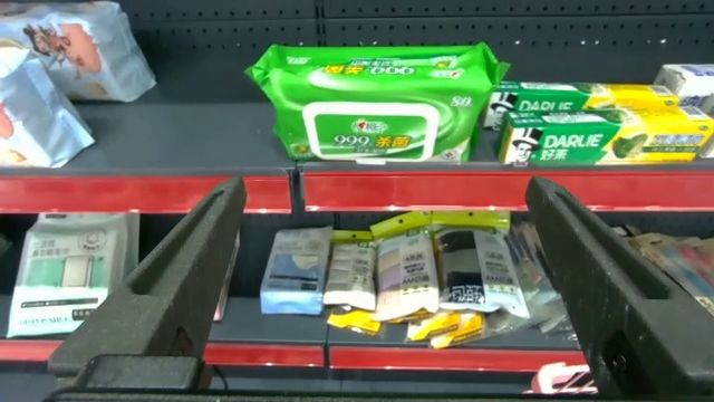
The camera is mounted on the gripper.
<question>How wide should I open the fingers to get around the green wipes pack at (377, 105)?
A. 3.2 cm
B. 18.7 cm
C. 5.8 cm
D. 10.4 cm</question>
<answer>D</answer>
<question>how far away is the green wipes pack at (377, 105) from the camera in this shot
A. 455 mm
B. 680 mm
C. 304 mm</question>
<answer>C</answer>
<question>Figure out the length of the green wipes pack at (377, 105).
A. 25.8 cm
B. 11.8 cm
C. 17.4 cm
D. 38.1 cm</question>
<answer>C</answer>
